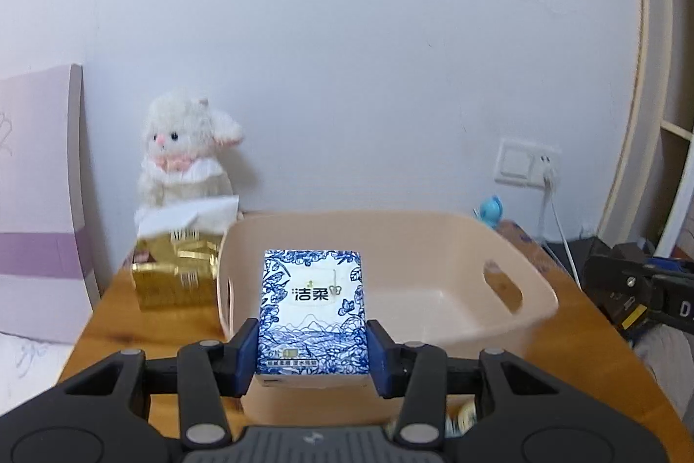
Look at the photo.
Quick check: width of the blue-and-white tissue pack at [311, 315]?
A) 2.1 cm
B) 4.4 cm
B) 4.4 cm
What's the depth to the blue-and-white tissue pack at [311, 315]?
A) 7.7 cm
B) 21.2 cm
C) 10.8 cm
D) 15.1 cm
D) 15.1 cm
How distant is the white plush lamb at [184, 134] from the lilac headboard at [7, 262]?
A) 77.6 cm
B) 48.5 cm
B) 48.5 cm
